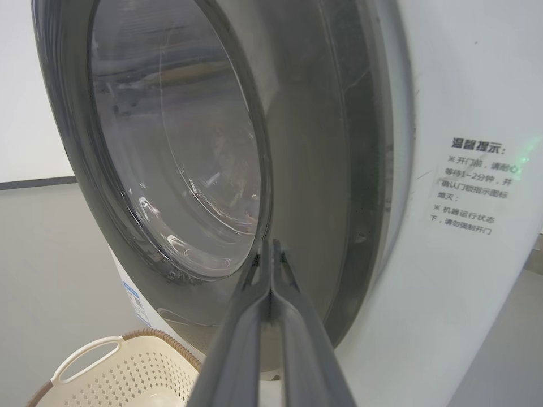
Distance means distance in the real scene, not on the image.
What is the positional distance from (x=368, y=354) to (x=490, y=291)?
78mm

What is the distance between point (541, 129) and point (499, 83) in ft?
0.066

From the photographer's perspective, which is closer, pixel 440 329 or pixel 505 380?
pixel 440 329

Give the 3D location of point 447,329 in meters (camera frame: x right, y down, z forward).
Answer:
(0.084, 0.060, 0.134)

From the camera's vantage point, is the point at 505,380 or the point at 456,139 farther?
the point at 505,380

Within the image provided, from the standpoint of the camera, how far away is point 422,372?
15.0cm

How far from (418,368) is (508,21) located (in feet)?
0.523

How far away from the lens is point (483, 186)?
106 millimetres

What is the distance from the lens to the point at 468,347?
5.21 inches

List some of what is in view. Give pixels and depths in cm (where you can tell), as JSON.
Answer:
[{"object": "door", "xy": [306, 169]}, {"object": "Chinese notice sticker", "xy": [474, 186], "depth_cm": 10.7}]

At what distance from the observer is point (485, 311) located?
12.2 cm

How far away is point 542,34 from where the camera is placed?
0.265 ft

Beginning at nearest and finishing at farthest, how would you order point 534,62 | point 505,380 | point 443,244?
point 534,62, point 443,244, point 505,380

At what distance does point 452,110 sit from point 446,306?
0.088 m

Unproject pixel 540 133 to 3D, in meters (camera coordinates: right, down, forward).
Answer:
(0.087, -0.023, 0.090)

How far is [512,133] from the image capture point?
0.094 metres

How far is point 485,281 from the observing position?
0.387 ft

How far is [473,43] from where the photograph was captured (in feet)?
0.300
